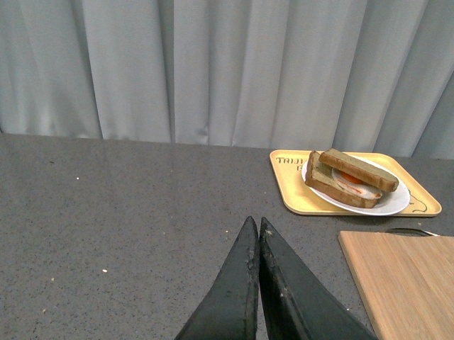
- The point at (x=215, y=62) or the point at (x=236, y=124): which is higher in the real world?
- the point at (x=215, y=62)
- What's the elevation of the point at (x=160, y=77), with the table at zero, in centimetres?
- about 17.1 cm
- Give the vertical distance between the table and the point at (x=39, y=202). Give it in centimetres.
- about 0.0 cm
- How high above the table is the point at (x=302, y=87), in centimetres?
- about 16.9 cm
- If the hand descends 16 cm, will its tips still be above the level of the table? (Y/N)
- Y
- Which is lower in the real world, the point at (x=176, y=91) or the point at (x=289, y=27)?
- the point at (x=176, y=91)
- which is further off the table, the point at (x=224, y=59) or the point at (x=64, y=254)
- the point at (x=224, y=59)
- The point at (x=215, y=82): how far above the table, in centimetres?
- about 16.5 cm
